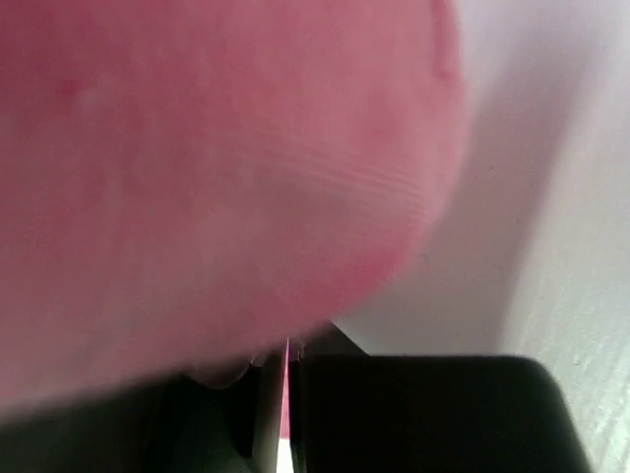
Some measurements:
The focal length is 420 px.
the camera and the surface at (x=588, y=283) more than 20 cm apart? Nope.
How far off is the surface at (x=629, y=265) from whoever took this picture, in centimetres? Around 10.8 cm.
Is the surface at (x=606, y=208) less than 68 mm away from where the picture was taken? Nope.
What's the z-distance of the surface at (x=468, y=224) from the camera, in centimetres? Around 12.8 cm.
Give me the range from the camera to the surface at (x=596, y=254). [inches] Around 4.4 in.
